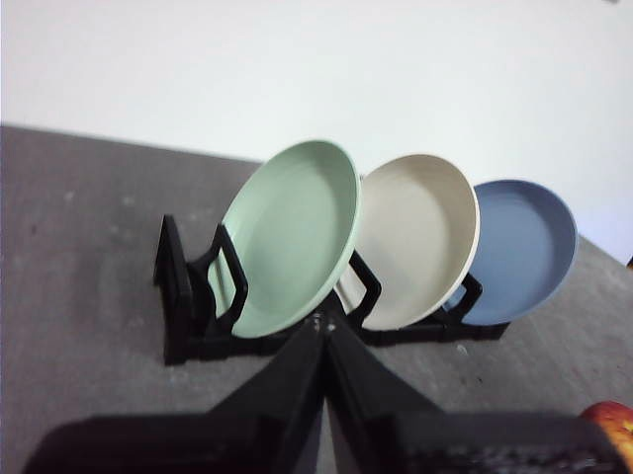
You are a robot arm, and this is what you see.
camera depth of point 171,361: 37.7 centimeters
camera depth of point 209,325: 40.4 centimeters
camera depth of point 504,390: 48.4 centimeters
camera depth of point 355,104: 83.9 centimeters
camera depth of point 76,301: 40.4 centimeters
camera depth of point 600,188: 124.8 centimeters
